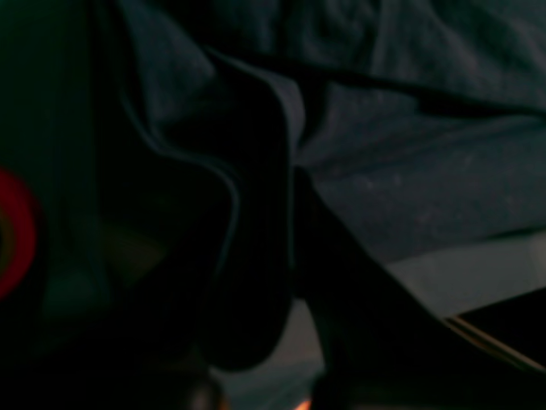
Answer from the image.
Between the spot at pixel (296, 83) and the spot at pixel (9, 143), how far is it (centimetres)? Number only.
Answer:
9.9
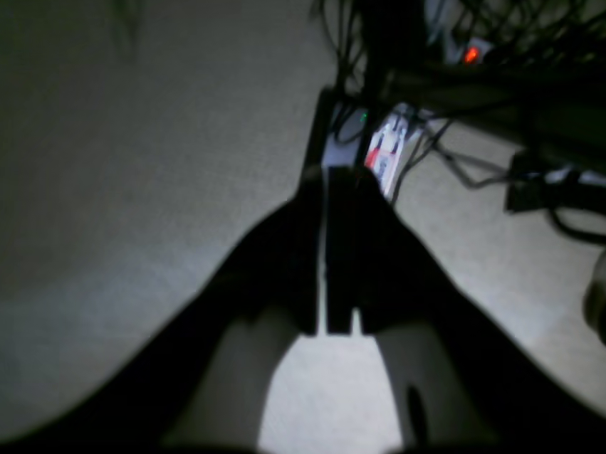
Between the spot at pixel (446, 252) and the spot at pixel (426, 147), how far is it (centimetres)? Number only.
Answer:
23.6
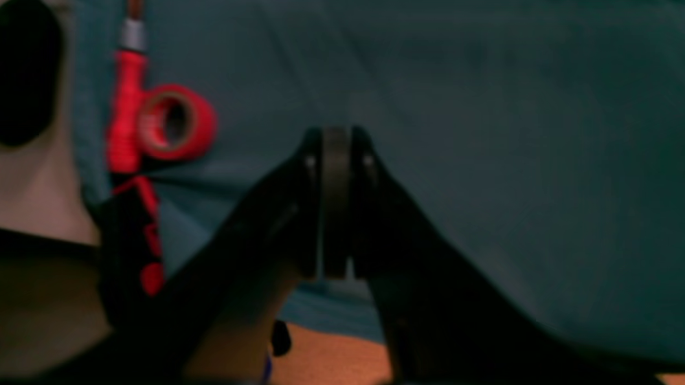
Between the red screwdriver at (125, 110) and the spot at pixel (190, 137), how far is it (centimetres)? Number only.
Answer:
5.5
